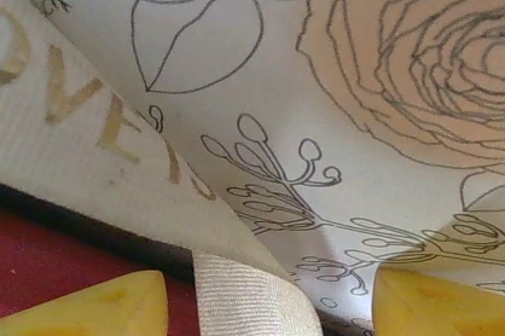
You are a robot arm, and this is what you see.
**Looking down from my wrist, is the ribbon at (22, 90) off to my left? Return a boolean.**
True

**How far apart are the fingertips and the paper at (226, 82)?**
Roughly 2 in

